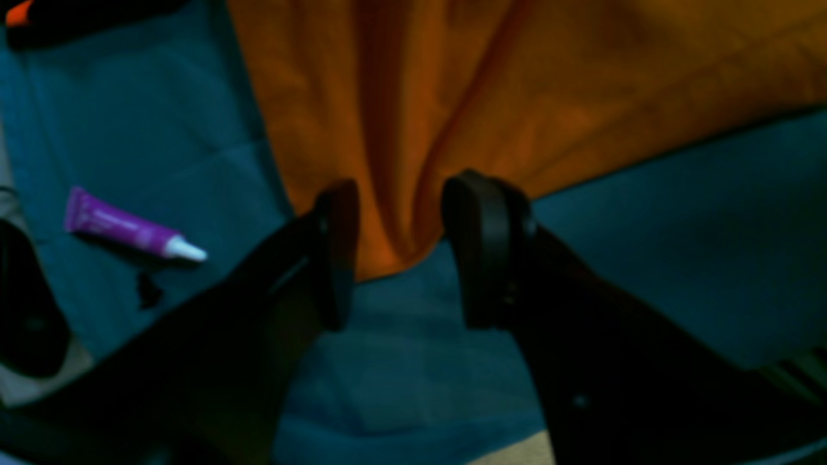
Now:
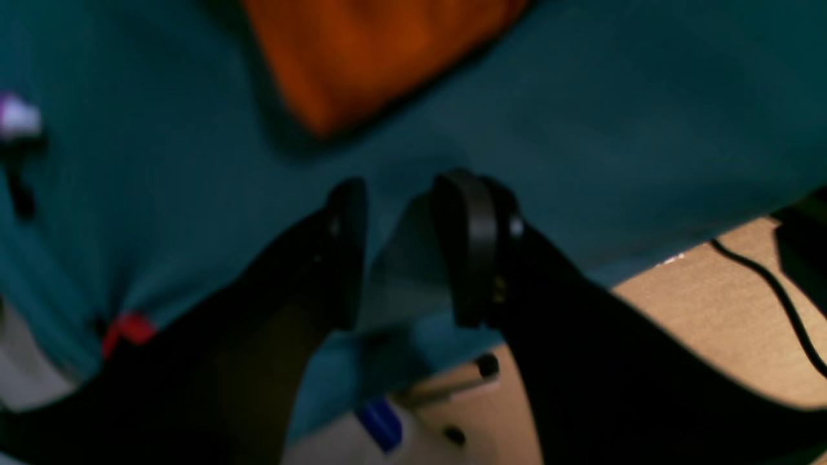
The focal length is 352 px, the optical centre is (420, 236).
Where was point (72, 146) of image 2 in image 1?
[223, 272]
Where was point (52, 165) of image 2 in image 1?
[199, 280]
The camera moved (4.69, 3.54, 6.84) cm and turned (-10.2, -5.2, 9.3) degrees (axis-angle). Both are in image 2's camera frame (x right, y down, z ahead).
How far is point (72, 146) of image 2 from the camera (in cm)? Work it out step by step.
Same point in image 1: (223, 272)
Lens distortion: small
Without the rotation = (223, 272) rotated by (10.2, 5.2, -9.3) degrees = (267, 236)
Disparity in x = 267 − 72 = 195 px
Pixels from centre = 267 − 420 = -153 px
Depth = (focal length × move right − pixels from centre × move ahead) ÷ disparity = (352 × 4.69 − (-153) × 6.84) ÷ 195 = (1650.88 − (-1046.52)) ÷ 195 = 2697.4 ÷ 195 = 13.8 cm
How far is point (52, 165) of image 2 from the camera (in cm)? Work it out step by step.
Same point in image 1: (199, 280)
Lens distortion: small
Without the rotation = (199, 280) rotated by (10.2, 5.2, -9.3) degrees = (248, 247)
Disparity in x = 248 − 52 = 196 px
Pixels from centre = 248 − 420 = -172 px
Depth = (focal length × move right − pixels from centre × move ahead) ÷ disparity = (352 × 4.69 − (-172) × 6.84) ÷ 196 = (1650.88 − (-1176.48)) ÷ 196 = 2827.36 ÷ 196 = 14.4 cm
